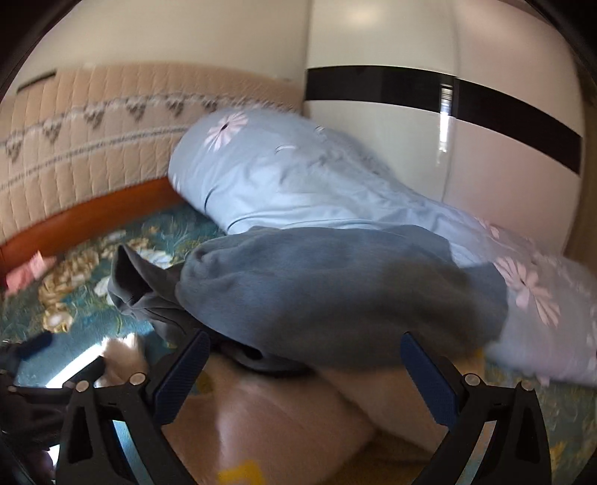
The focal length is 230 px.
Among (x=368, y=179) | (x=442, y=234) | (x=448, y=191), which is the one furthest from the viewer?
(x=448, y=191)

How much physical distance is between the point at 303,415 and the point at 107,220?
82.8 centimetres

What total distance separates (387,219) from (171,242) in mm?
552

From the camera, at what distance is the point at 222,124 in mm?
592

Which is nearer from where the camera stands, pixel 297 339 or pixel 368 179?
pixel 297 339

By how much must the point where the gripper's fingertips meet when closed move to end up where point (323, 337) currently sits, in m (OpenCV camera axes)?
(0.014, 0.019, 0.032)

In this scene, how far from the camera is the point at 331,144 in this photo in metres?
0.658

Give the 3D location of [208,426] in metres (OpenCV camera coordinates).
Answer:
(-0.079, 0.137, 0.142)

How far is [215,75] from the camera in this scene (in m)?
0.691

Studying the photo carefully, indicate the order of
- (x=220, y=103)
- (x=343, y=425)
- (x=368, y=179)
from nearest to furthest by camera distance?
1. (x=343, y=425)
2. (x=368, y=179)
3. (x=220, y=103)

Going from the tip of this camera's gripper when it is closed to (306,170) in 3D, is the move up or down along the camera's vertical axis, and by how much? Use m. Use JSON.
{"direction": "up", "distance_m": 0.256}

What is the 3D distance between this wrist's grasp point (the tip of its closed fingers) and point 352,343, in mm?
51

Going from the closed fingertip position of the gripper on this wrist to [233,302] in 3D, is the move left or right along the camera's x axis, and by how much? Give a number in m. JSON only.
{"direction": "left", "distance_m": 0.057}

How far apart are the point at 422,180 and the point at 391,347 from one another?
1369 millimetres

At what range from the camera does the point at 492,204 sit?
1.005 meters

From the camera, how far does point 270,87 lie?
100.1 centimetres

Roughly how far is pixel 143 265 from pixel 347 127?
1.493m

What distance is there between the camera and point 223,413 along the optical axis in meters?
0.151

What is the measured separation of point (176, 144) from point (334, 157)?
0.586 meters

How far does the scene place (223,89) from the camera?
0.751 m

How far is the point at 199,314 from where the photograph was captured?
17.7 cm

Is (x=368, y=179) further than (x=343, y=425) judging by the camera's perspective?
Yes

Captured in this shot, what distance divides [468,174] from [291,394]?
1467 millimetres

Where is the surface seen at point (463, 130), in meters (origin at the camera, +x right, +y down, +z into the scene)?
(0.951, -0.772, 0.937)

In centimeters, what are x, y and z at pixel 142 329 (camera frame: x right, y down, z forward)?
(-25.5, 10.8, 29.0)

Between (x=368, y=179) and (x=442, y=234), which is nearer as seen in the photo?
(x=442, y=234)

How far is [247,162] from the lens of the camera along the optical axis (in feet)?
1.710
